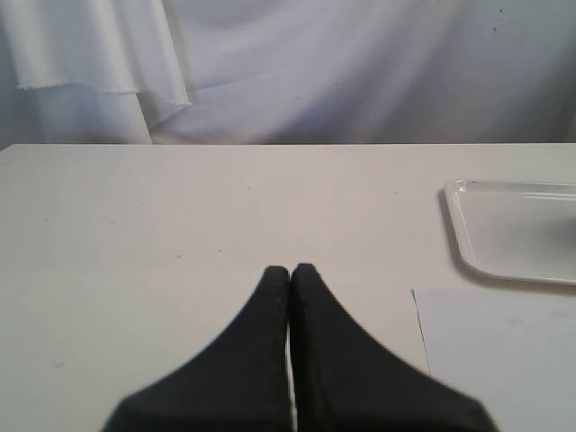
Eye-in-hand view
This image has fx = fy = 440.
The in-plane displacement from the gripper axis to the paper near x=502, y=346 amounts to 0.17 m right and 0.17 m down.
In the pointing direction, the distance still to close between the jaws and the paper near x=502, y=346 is 0.19 m.
